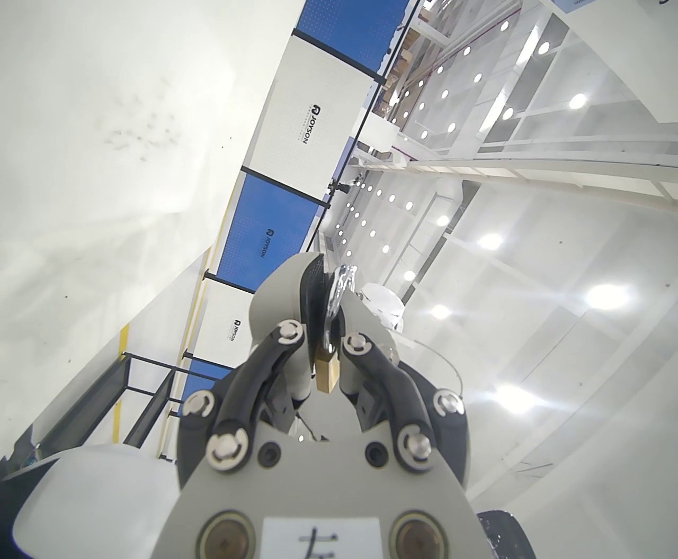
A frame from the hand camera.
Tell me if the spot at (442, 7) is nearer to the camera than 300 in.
no
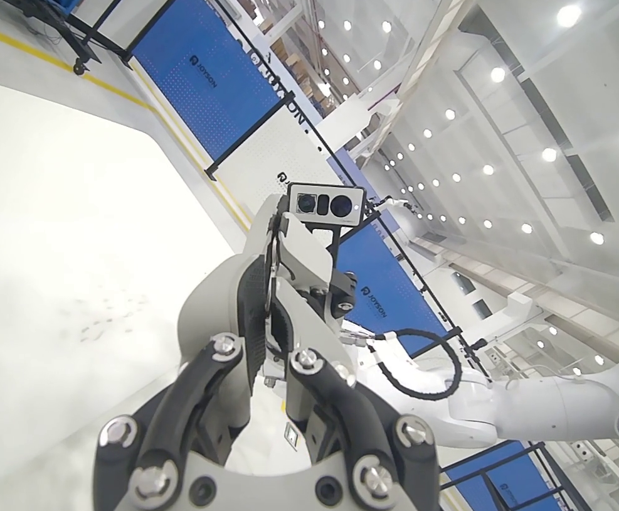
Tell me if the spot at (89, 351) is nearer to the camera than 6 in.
no
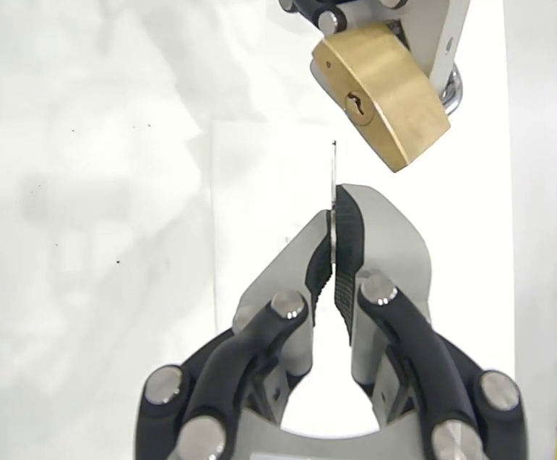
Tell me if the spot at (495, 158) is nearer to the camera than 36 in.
yes
